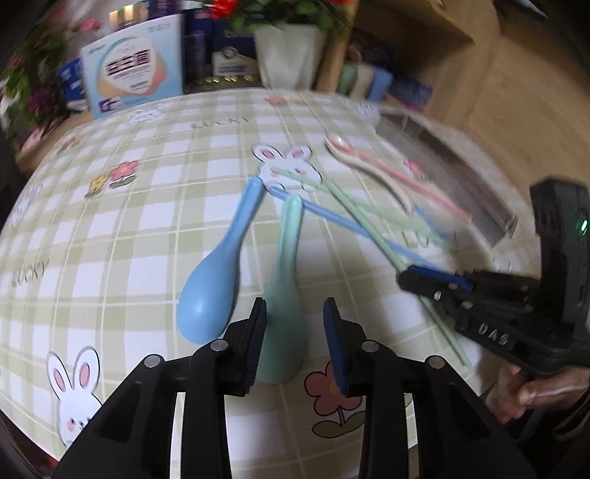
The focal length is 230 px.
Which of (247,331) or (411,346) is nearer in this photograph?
(247,331)

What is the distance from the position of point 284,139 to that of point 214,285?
22.5 centimetres

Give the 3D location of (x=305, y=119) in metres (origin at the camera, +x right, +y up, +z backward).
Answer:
(0.020, 0.205, -0.330)

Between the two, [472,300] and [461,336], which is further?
[461,336]

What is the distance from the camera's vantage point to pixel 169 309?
0.457ft

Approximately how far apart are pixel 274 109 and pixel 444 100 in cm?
59.6

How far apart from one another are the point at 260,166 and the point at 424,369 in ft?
0.774

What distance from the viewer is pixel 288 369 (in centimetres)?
12.6

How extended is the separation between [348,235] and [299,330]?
0.099 metres

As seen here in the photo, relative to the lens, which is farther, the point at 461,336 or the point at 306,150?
the point at 306,150

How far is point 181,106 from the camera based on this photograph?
33.0cm

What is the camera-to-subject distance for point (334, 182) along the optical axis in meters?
0.240

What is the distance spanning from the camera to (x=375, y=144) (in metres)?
0.316

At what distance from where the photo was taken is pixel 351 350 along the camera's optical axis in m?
0.078

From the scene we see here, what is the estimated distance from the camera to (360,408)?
0.117 metres

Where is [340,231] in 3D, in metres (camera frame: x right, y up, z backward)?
(0.042, 0.012, -0.200)

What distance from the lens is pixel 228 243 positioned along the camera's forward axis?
6.57 inches
